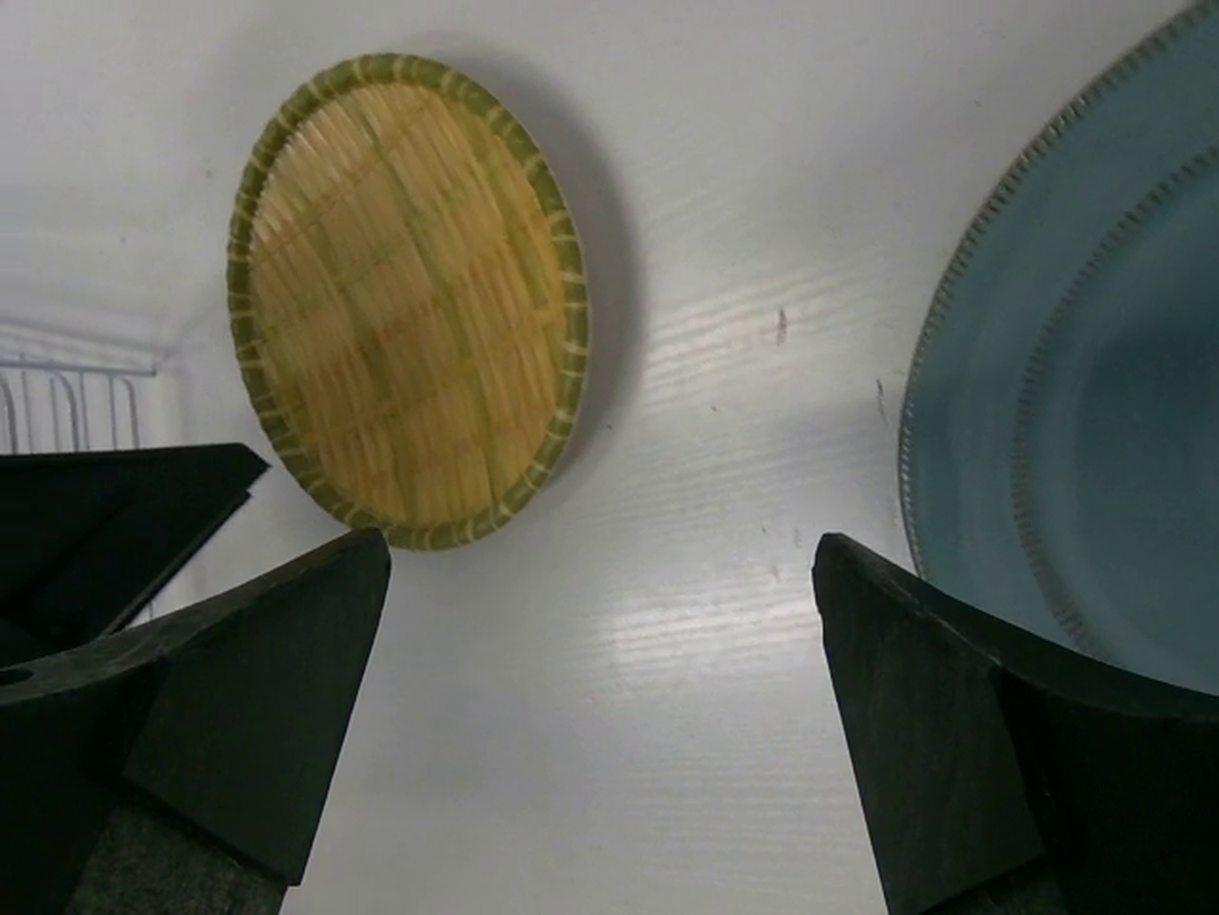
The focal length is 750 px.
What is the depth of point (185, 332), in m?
0.368
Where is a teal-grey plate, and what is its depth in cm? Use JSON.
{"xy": [1059, 414], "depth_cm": 18.6}
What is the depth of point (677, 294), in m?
0.239
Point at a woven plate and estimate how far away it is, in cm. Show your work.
Pixel: (408, 296)
Opposite edges: (408, 58), (408, 546)
Apparent span = 546 - 58 = 488 px
Physical span: about 17.3 cm
Distance from the camera = focal length * physical span / apparent span = 750 * 17.3 / 488 = 26.6 cm
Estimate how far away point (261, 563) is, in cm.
37.6
